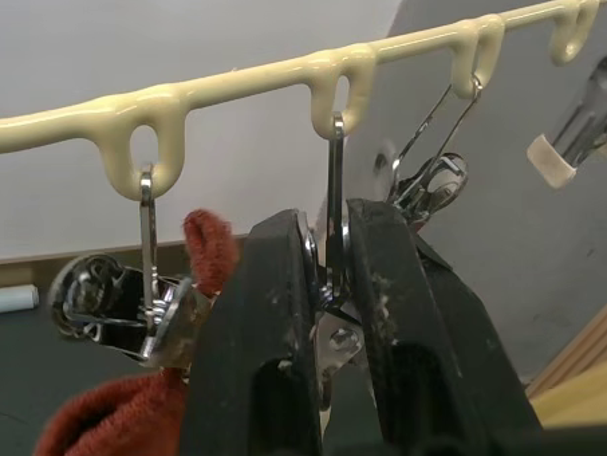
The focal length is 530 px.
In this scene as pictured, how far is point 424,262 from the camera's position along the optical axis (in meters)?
0.081

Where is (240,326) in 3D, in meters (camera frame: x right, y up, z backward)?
(-0.008, -0.013, -0.072)

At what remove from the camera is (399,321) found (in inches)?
2.69

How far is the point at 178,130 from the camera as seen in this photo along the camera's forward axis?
10.5cm

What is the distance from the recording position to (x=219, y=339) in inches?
2.84

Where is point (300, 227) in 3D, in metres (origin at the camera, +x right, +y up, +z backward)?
(0.000, 0.000, -0.098)

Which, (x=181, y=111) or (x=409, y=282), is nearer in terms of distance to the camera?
(x=409, y=282)

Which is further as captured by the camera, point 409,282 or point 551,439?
point 409,282

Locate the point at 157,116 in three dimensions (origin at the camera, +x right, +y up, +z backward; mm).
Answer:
(-28, 21, -99)

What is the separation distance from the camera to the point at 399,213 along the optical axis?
91mm

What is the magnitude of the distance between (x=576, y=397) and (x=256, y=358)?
34.8cm

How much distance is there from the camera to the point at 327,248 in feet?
0.341

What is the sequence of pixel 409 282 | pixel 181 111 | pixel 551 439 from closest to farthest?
pixel 551 439
pixel 409 282
pixel 181 111

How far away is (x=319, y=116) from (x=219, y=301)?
0.053m

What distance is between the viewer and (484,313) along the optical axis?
73 mm

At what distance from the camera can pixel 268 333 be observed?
0.071m

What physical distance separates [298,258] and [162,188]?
0.145 ft

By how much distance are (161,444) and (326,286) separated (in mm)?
54

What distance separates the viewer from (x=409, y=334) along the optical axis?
0.067 metres

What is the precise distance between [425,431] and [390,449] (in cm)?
1.1

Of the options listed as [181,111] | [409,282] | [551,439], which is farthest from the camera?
[181,111]
